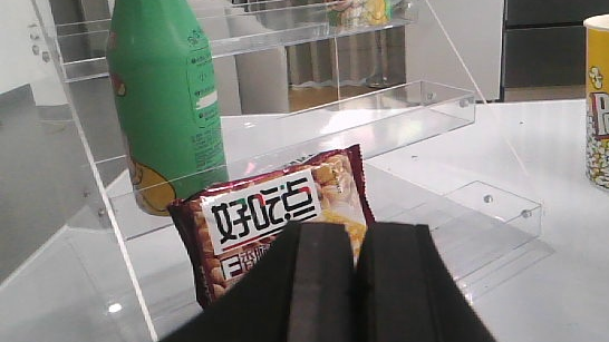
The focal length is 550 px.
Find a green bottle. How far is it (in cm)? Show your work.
Pixel: (160, 61)
Edges: (107, 60), (207, 40)
Span in pixels = sqrt((207 - 107)**2 + (60 - 40)**2) = 102 px
True span ~ 6.3 cm
Distance from the camera = focal length * true span / span in pixels = 550 * 6.3 / 102 = 34.0 cm
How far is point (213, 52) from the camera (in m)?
0.43
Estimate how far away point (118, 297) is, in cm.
46.2
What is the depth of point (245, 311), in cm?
7.9
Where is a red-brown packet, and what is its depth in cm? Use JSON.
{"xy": [229, 223], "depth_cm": 34.4}
